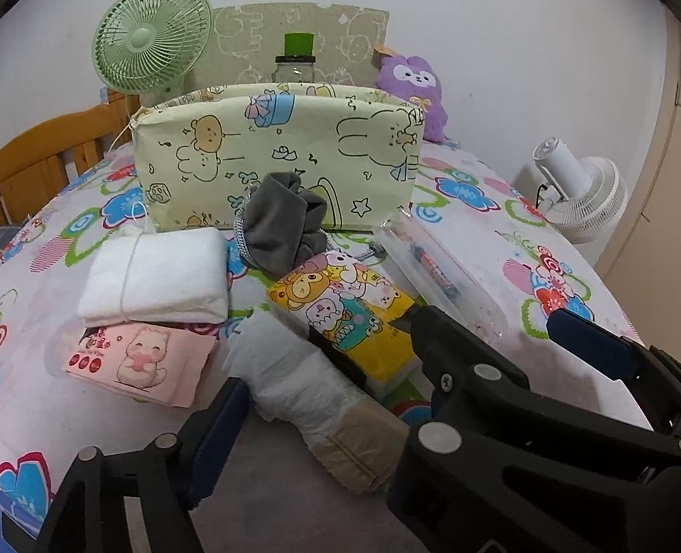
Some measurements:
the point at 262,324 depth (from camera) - 4.8 inches.
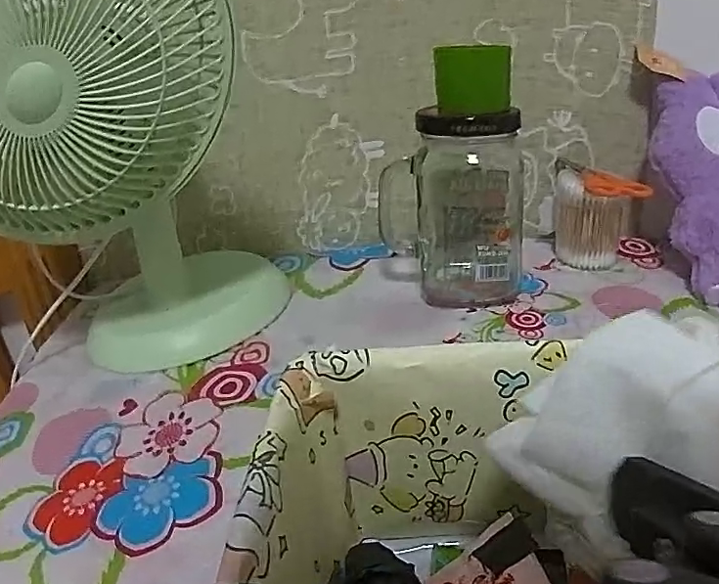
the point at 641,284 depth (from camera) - 17.6 inches.
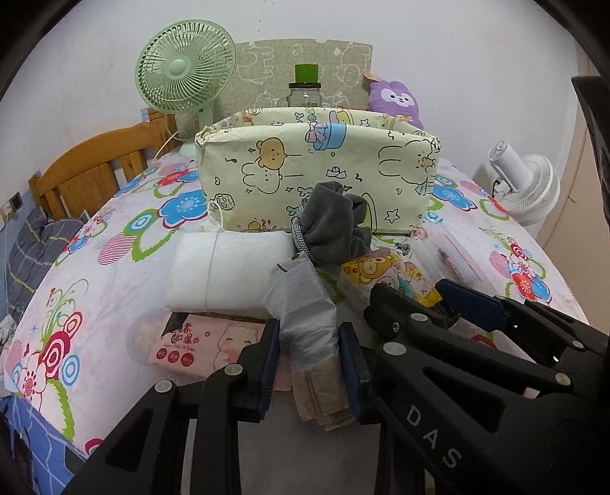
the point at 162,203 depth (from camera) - 10.6 inches.
